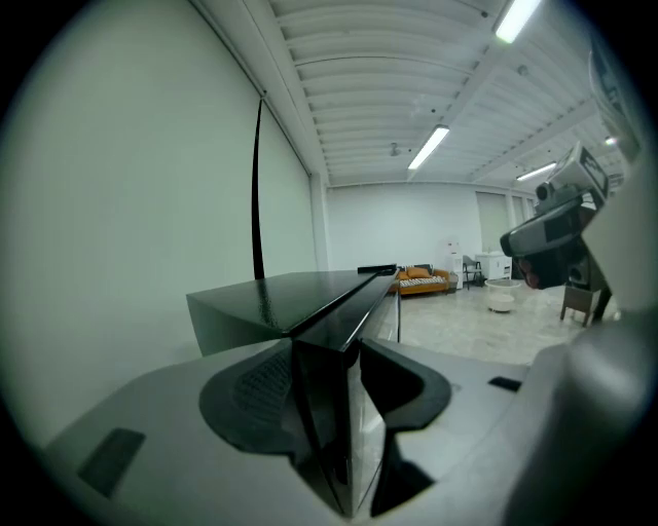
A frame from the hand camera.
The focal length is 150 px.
(1) What's farther from the viewpoint: the point at (404, 204) or the point at (435, 310)?
Solution: The point at (404, 204), by depth.
(2) Which is the more faraway one, the point at (285, 239) or the point at (341, 135)?
Solution: The point at (341, 135) is further away.
(3) checking depth order, the point at (200, 260) or the point at (280, 160) nearer the camera?
Solution: The nearer one is the point at (200, 260).
(4) I'd like the distance from the camera to the point at (405, 338). Round it.
Solution: 176 cm from the camera.
(5) Distance, the point at (404, 204) to the point at (405, 338)? Round it.
Solution: Just about 319 cm.
(6) Distance, the point at (341, 135) to the point at (200, 260)? Round it.
Solution: It comes to 262 cm.
(7) How much is the distance from the point at (285, 239) to the point at (280, 160)? Round it.
Solution: I'd say 85 cm.
